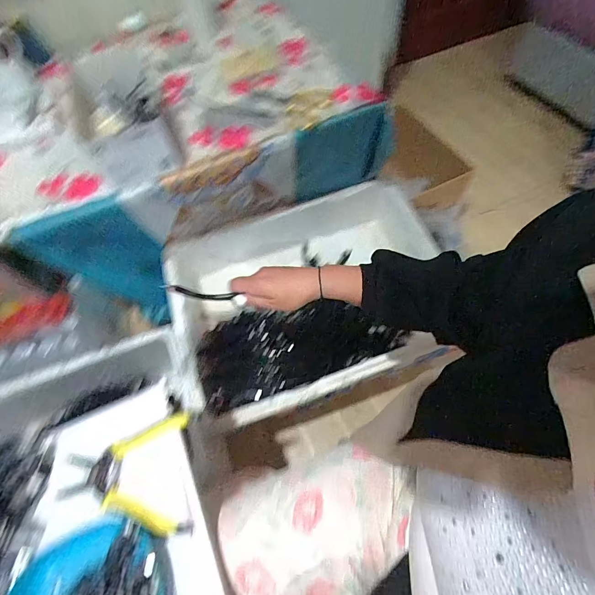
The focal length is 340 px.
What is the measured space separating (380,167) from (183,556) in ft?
2.68

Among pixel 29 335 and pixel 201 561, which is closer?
pixel 201 561

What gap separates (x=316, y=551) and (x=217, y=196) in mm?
589

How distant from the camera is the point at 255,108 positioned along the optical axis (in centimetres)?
63.5

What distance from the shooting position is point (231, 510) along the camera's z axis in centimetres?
40.2

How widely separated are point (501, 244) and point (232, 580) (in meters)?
1.19

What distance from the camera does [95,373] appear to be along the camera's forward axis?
796mm

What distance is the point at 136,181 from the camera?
569 mm

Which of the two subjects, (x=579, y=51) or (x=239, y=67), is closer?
(x=239, y=67)

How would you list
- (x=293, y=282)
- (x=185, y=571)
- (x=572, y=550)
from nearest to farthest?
(x=572, y=550) → (x=185, y=571) → (x=293, y=282)

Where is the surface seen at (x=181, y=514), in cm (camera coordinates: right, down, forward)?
(-12.1, 22.7, 35.8)

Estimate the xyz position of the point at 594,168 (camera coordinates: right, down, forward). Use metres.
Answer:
(0.924, -0.400, 1.068)

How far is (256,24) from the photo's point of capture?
2.420 feet

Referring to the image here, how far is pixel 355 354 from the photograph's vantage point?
679mm

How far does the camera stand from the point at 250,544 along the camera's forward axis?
1.184 feet

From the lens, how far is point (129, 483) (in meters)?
0.38

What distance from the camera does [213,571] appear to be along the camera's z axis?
1.111 ft

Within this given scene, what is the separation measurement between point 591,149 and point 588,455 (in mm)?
1263

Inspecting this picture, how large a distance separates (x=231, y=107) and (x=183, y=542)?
2.157 feet

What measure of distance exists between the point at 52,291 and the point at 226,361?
42.4 centimetres

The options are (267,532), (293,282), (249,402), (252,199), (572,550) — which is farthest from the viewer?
(252,199)

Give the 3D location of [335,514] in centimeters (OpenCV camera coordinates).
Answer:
(4.4, 24.9, 39.4)

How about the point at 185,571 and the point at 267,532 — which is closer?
the point at 185,571
